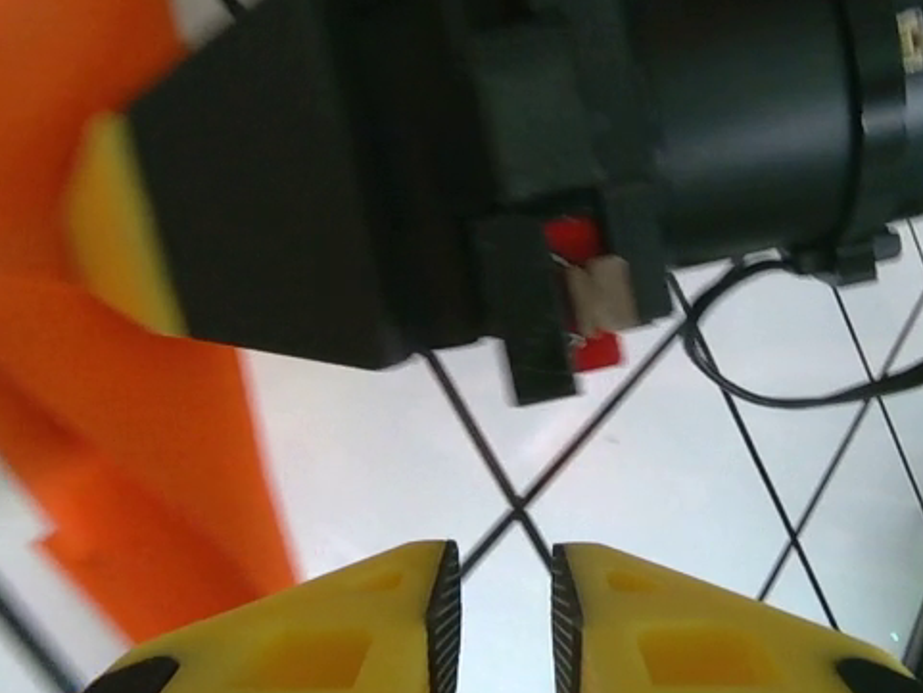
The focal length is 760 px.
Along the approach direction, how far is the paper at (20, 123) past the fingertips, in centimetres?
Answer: Ignoring sideways offset, the paper at (20, 123) is ahead of the fingertips along the gripper's axis by 6.9 centimetres.
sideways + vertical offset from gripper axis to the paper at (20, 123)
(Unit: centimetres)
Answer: Aligning the claw with the paper at (20, 123) in the gripper's own frame takes 9.0 centimetres to the left and 4.0 centimetres up.
